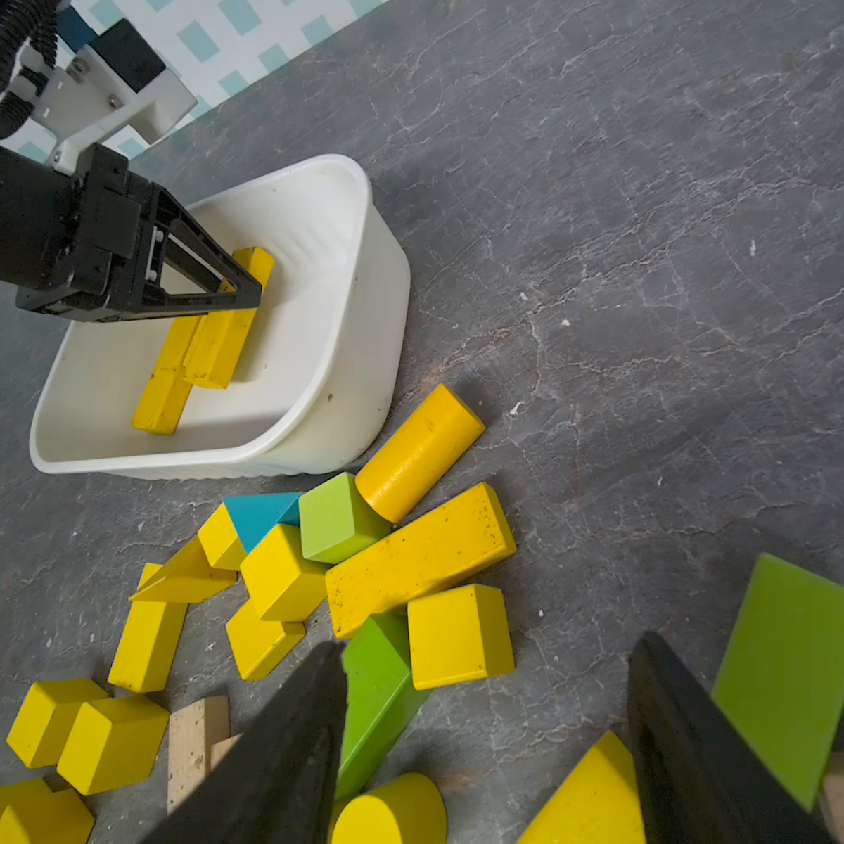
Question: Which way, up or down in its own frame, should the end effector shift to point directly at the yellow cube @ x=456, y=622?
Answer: Down

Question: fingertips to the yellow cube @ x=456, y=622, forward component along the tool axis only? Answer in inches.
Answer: Approx. 2.4 inches

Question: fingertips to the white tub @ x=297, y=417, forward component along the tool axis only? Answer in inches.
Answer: Approx. 4.9 inches

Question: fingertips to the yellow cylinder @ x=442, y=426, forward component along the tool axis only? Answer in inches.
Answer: Approx. 5.0 inches

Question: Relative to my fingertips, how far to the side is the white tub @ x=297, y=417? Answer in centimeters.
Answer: Left 8.4 centimeters

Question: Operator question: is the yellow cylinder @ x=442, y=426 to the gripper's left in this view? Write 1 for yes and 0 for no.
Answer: 1

